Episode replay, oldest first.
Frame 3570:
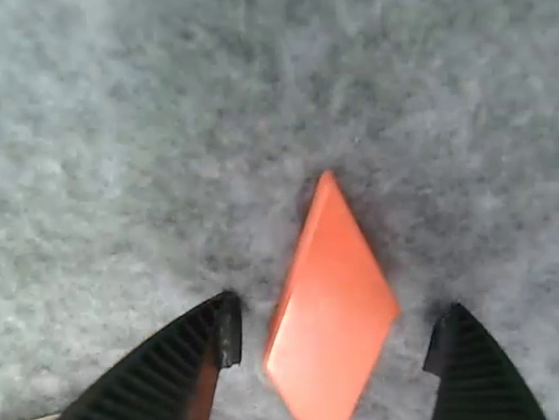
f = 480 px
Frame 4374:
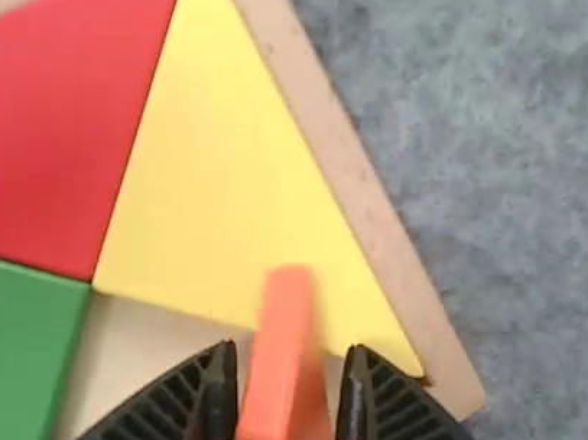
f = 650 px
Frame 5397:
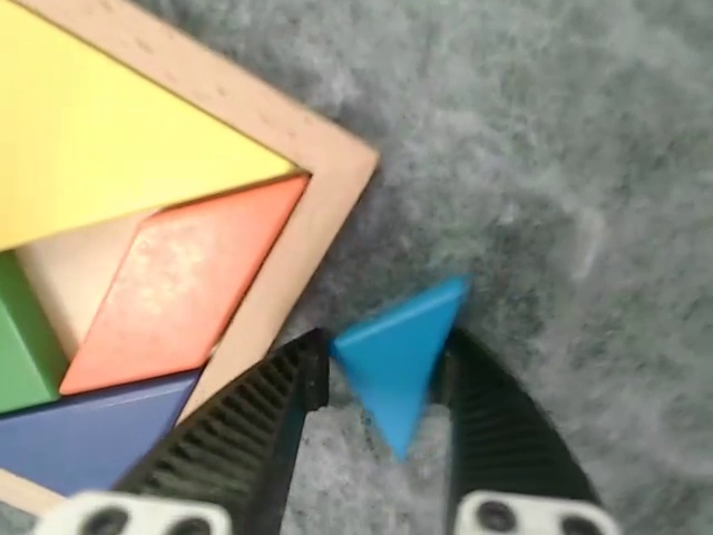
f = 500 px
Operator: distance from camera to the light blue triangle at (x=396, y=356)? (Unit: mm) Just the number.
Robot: 111
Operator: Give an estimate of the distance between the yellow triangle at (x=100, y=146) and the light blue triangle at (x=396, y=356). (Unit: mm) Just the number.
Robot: 73
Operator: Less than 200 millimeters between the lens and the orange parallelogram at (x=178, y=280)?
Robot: Yes
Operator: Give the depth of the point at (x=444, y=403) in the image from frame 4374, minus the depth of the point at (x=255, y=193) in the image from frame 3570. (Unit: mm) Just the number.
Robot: 28
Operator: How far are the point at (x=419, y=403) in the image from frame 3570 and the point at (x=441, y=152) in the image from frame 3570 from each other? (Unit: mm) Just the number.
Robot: 66
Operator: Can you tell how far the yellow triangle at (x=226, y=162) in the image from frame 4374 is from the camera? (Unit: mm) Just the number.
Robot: 125
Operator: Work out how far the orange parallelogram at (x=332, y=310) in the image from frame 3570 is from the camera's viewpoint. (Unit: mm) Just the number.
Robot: 104
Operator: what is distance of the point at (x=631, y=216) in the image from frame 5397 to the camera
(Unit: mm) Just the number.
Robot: 108
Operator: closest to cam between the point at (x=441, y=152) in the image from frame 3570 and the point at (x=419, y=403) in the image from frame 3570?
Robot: point at (x=441, y=152) in the image from frame 3570
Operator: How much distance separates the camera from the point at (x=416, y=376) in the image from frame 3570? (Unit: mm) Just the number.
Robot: 121
